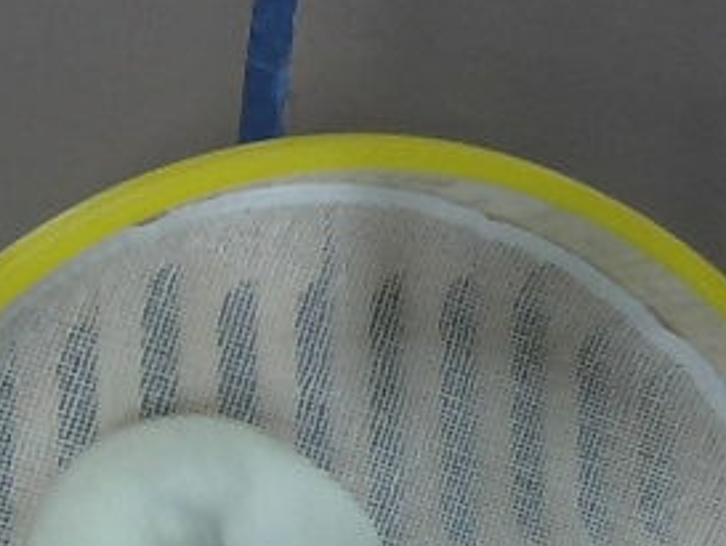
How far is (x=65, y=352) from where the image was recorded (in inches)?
9.40

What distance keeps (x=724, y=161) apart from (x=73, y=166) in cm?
16.0

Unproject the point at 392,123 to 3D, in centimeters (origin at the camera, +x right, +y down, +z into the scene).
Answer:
(0.6, -3.4, 28.6)

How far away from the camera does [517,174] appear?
9.72 inches

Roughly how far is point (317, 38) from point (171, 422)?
0.095m

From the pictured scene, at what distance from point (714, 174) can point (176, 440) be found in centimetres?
15.5

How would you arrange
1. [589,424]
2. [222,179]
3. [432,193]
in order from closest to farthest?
[222,179]
[432,193]
[589,424]

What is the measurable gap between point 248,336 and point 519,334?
59 mm

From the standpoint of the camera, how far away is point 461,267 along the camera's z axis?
264mm

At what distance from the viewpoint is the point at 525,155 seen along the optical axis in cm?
29.7

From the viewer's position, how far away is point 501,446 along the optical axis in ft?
0.883

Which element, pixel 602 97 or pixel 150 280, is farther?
pixel 602 97

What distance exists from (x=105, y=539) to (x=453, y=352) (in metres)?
0.084

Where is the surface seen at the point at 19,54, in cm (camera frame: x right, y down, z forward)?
(-7.2, -4.6, 26.0)

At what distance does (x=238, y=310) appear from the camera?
0.822 feet

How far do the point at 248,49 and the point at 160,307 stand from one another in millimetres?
66

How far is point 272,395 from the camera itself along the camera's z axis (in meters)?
0.254

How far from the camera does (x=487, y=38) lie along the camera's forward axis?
296 mm

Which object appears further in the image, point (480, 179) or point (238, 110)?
point (238, 110)

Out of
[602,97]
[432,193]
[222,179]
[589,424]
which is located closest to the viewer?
[222,179]

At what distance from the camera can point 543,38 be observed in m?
0.301

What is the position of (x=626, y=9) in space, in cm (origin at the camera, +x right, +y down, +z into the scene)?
(6.3, -6.3, 30.9)
